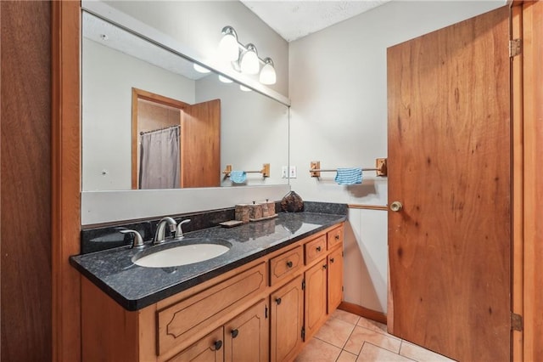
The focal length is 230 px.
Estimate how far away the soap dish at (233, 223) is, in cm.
149.0
